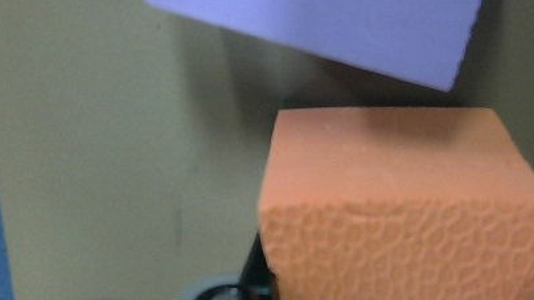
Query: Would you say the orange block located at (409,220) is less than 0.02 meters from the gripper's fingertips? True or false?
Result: false
